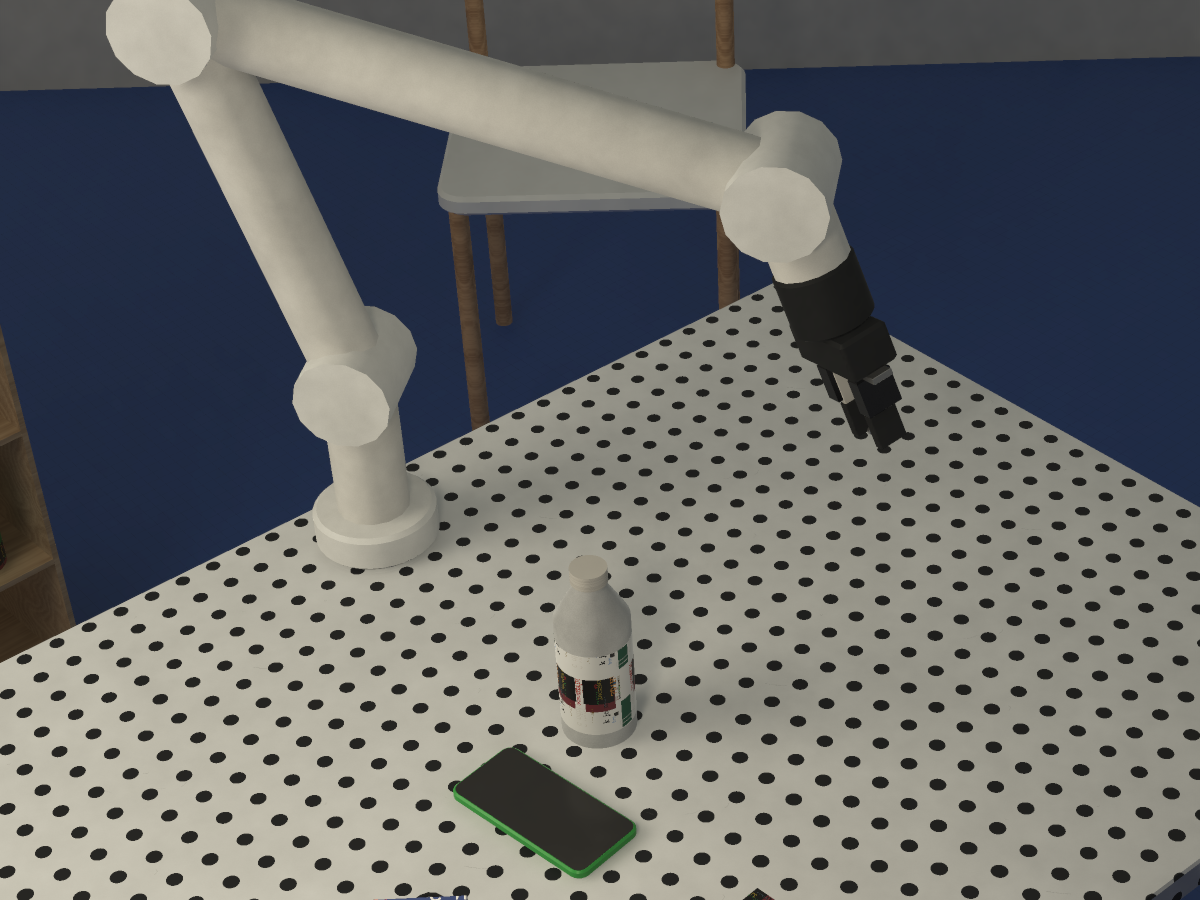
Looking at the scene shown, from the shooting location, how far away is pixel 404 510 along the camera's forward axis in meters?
1.993

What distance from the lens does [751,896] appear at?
155.4cm

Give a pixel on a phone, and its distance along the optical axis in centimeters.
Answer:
(545, 812), 171.6 centimeters

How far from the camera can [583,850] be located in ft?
5.515

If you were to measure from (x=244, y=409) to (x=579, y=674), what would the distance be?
190.8 centimetres

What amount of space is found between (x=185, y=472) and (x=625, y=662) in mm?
1802

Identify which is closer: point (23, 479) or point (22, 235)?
point (23, 479)

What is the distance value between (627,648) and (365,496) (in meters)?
0.338

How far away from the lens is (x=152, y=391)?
360.6 centimetres

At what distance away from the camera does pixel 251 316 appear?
12.388 feet

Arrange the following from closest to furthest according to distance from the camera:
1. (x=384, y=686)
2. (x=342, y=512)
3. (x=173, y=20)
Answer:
(x=173, y=20)
(x=384, y=686)
(x=342, y=512)

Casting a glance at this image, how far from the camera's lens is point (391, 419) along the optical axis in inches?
76.13

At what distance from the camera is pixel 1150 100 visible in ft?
13.875

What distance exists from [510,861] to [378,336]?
18.94 inches

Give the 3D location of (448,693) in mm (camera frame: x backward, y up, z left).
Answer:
(-1845, -202, 126)

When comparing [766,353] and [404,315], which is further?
[404,315]

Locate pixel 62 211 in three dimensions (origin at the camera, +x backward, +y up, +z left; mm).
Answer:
(-4111, 441, 994)

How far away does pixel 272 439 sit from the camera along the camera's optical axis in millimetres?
3477
